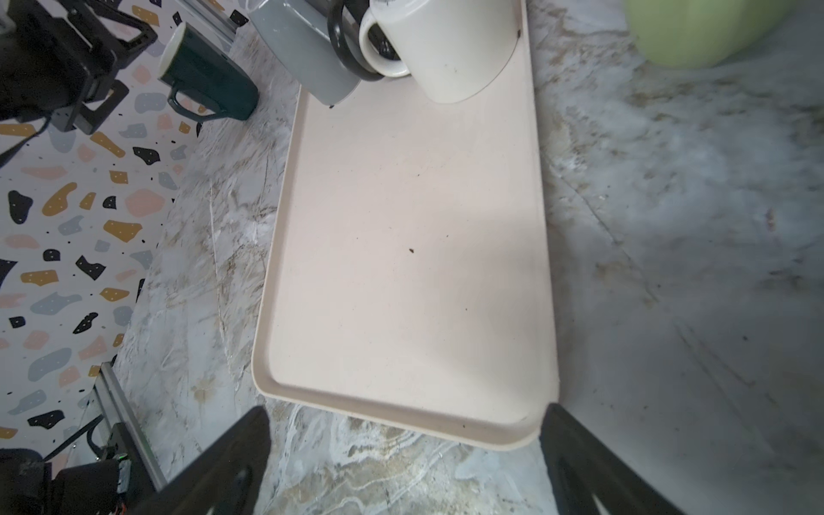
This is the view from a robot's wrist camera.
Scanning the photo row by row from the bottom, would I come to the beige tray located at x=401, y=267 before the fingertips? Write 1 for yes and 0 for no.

0

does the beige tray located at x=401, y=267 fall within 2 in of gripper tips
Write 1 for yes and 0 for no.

0

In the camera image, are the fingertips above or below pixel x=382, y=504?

above

